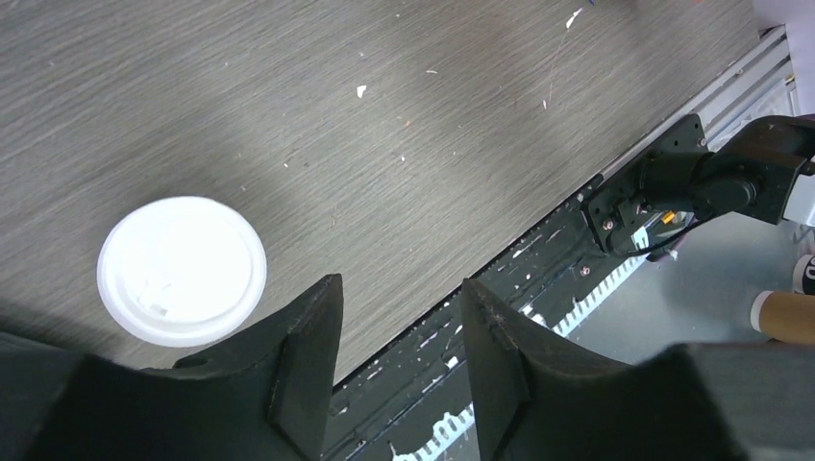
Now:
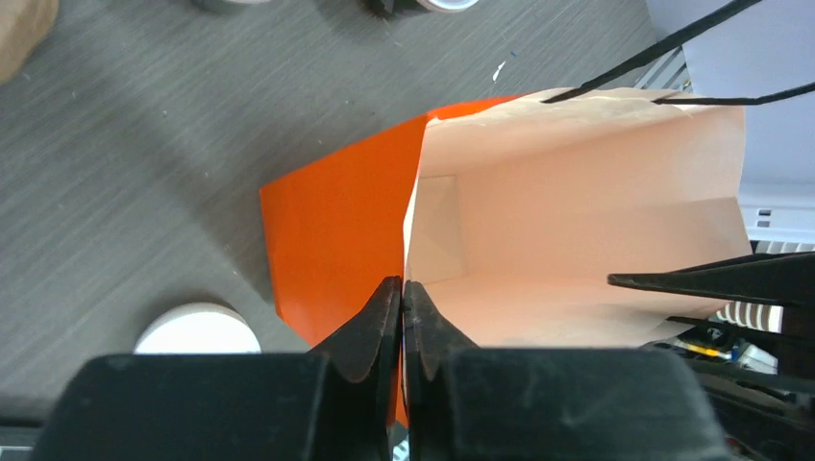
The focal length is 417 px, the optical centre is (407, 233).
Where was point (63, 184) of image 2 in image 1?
[58, 38]
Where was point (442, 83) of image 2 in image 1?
[508, 17]
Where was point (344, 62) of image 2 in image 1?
out of view
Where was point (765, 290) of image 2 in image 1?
moved
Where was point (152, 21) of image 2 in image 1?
out of view
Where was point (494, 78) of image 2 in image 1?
[568, 25]
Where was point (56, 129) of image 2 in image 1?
out of view
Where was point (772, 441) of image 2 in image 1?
moved
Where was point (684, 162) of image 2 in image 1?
out of view
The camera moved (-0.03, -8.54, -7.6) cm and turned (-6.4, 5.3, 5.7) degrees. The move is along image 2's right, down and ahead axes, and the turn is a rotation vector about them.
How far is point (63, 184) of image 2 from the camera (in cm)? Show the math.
In image 1: (58, 38)
Lens distortion: small
Without the rotation = (58, 38) rotated by (6.4, -5.3, -5.7) degrees = (-62, 0)
Disparity in y = 0 - 184 = -184 px
Pixels from centre = 0 - 233 = -233 px
Depth = (focal length * move down - pixels from centre * move ahead) / disparity = (417 * (-8.54) - (-233) * (-7.6)) / (-184) = (-3561.18 - 1770.8) / (-184) = -5331.98 / (-184) = 29.0 cm
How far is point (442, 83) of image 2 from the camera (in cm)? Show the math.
In image 1: (508, 17)
Lens distortion: small
Without the rotation = (508, 17) rotated by (6.4, -5.3, -5.7) degrees = (448, -50)
Disparity in y = -50 - 83 = -133 px
Pixels from centre = -50 - 233 = -283 px
Depth = (focal length * move down - pixels from centre * move ahead) / disparity = (417 * (-8.54) - (-283) * (-7.6)) / (-133) = (-3561.18 - 2150.8) / (-133) = -5711.98 / (-133) = 42.9 cm
